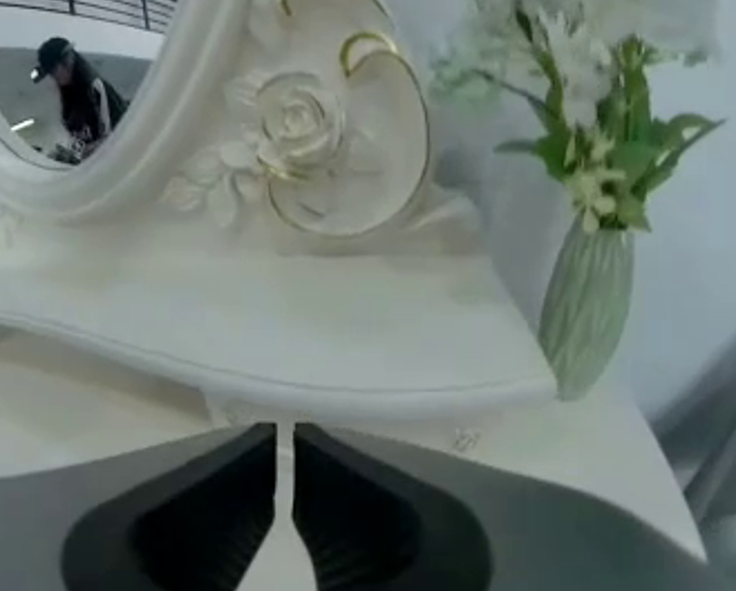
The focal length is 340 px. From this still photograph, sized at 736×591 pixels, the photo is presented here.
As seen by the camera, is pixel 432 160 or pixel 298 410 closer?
pixel 298 410

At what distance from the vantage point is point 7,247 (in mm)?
278

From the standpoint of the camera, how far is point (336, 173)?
217 mm

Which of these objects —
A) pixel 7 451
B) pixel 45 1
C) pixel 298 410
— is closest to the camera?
pixel 298 410

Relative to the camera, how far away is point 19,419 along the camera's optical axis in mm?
198

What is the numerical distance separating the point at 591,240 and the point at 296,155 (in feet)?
0.612

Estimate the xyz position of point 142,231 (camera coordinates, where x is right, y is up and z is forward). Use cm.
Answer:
(-20.4, 5.6, 25.9)

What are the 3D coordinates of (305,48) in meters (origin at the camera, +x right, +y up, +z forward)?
(-0.033, 0.156, 0.179)

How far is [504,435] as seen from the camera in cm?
23.3

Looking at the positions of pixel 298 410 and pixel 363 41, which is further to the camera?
pixel 363 41

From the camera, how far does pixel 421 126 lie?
20.0cm

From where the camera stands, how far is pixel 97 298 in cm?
21.3

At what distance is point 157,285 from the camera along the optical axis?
23.2 centimetres

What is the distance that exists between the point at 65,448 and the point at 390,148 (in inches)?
13.05

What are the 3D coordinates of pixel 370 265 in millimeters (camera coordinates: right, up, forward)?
(2, 21, 242)

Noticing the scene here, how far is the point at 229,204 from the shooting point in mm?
239

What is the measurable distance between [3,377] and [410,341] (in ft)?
1.367

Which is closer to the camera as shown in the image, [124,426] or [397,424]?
[397,424]

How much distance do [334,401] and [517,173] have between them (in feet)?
0.759

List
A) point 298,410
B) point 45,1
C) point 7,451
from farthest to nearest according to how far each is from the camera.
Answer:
point 45,1 → point 7,451 → point 298,410

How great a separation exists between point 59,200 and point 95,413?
0.691 ft

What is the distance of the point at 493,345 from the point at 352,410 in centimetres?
7.3

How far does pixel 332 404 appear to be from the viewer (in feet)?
0.466
